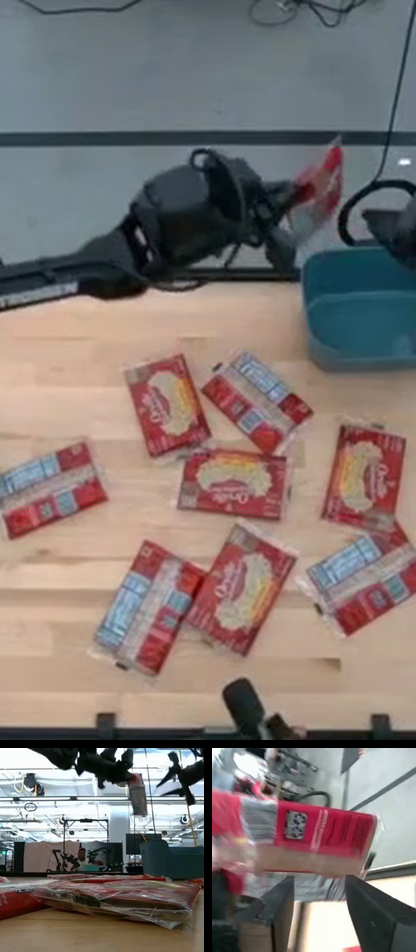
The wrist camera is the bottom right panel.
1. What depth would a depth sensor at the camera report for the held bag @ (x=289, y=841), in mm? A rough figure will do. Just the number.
147
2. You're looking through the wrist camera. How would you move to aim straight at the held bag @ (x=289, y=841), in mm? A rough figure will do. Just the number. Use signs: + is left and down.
+20, -11
